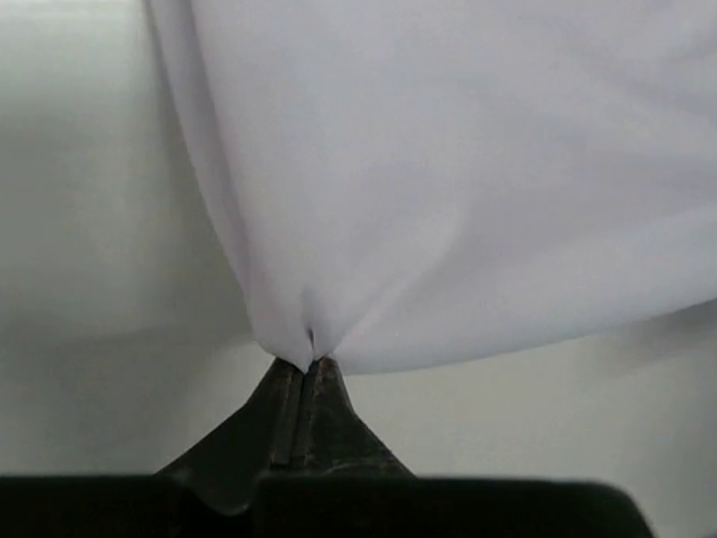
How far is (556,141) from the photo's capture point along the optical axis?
0.674 ft

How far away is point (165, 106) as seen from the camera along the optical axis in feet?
0.532

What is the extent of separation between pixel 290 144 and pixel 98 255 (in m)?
0.059

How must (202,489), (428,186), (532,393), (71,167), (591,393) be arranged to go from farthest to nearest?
(591,393)
(532,393)
(428,186)
(71,167)
(202,489)

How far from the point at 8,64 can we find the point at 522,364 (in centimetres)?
20.9

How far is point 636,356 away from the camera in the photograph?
299 millimetres

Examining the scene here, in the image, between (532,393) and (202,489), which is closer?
(202,489)

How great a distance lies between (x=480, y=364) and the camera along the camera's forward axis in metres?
0.250

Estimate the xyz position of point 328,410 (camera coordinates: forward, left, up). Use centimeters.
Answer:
(10.5, 0.5, -2.4)

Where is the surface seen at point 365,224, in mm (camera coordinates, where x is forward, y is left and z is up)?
(177, -2, 12)

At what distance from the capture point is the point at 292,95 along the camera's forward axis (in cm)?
16.6

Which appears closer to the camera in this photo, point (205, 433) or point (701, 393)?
point (205, 433)

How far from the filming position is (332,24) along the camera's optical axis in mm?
168

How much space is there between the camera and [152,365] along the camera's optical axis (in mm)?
183

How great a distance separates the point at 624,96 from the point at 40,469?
21.9 cm

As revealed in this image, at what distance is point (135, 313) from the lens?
176mm

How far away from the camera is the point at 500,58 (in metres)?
0.194

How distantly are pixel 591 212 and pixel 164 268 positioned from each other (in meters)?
0.137

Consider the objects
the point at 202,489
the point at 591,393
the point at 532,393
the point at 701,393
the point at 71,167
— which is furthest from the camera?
the point at 701,393

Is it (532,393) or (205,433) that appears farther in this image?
(532,393)

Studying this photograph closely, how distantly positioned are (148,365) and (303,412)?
0.311 feet

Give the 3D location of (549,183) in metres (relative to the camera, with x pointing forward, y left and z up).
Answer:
(0.206, -0.061, 0.027)
